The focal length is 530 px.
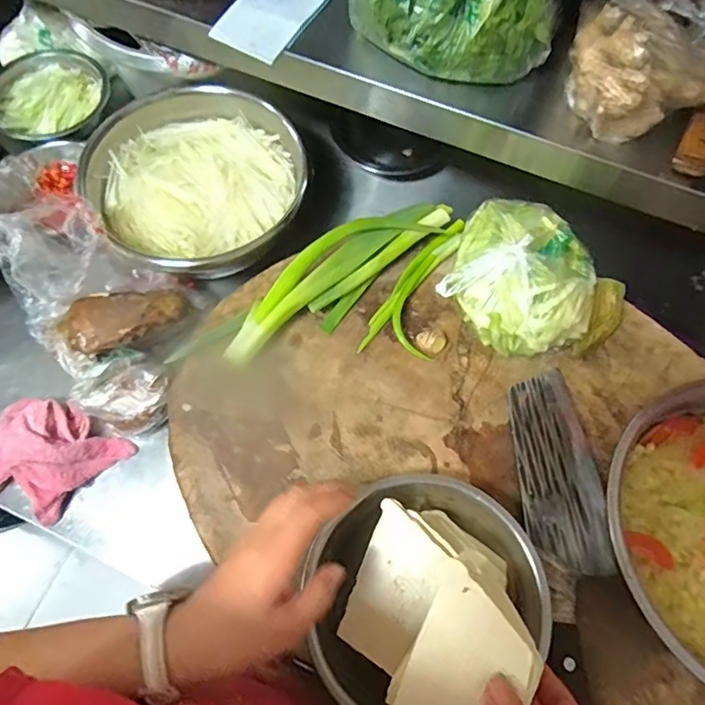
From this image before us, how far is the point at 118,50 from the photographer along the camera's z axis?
0.675 meters

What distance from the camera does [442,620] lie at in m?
0.341

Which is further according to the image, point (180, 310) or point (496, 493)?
point (180, 310)

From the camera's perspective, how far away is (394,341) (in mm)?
539

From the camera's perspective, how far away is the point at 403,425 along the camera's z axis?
0.510 m

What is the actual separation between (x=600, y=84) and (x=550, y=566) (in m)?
0.432

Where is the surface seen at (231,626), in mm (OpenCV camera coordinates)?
(-72, 162, 316)

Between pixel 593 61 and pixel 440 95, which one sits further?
pixel 440 95

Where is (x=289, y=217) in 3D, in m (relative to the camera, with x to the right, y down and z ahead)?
(-0.072, -0.155, 0.612)

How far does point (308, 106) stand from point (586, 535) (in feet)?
2.003

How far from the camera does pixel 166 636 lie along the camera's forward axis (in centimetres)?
31.1

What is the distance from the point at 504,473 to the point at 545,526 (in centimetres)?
5.7

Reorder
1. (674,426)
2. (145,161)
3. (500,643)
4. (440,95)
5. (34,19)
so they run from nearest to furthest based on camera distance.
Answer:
(500,643), (674,426), (440,95), (145,161), (34,19)

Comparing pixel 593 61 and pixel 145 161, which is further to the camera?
pixel 145 161

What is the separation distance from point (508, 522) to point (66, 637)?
12.87 inches

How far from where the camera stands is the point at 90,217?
1.881 ft

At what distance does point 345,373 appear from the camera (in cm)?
52.8

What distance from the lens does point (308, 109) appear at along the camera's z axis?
2.358ft

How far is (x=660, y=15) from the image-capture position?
1.455 ft

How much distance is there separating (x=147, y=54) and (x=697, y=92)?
599 mm

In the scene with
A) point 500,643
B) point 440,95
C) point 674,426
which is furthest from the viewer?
point 440,95

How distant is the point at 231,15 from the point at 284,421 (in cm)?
43.9

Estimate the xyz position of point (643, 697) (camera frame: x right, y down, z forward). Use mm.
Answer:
(230, 273, 422)
